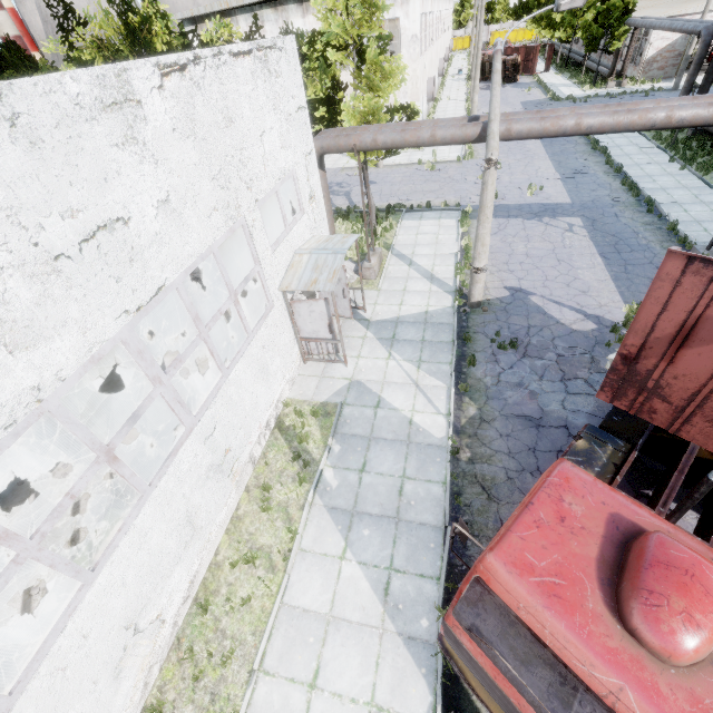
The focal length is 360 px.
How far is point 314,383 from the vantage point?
11133 millimetres

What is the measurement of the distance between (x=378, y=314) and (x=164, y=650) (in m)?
10.7

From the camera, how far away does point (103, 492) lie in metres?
9.07

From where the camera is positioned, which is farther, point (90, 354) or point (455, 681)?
point (455, 681)

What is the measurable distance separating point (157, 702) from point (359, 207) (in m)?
21.0

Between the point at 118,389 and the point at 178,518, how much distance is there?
7263 mm

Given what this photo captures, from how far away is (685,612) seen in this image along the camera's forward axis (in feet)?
9.95

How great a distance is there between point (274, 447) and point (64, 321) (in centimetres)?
610

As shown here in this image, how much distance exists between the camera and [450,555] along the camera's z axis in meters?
7.20

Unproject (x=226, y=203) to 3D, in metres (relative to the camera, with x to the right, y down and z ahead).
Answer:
(-2.68, -3.16, 7.36)

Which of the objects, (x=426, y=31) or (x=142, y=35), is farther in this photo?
(x=426, y=31)

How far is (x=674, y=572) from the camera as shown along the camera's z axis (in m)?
3.24

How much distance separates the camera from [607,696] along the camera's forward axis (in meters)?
3.12

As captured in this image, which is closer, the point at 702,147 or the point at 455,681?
the point at 455,681

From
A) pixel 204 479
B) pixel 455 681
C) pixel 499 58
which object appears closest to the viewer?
pixel 455 681

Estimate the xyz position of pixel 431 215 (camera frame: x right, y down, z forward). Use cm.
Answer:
(407, -762, 1928)

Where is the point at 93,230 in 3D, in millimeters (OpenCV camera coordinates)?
(-3453, -1657, 4672)

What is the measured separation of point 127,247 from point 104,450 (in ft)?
9.63

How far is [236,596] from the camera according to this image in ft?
23.3

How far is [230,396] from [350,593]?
185 inches

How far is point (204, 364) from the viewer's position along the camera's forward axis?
12.3m

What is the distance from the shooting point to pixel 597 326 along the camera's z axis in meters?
11.5

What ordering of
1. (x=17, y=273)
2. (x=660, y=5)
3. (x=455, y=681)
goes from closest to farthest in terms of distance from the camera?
(x=17, y=273), (x=455, y=681), (x=660, y=5)
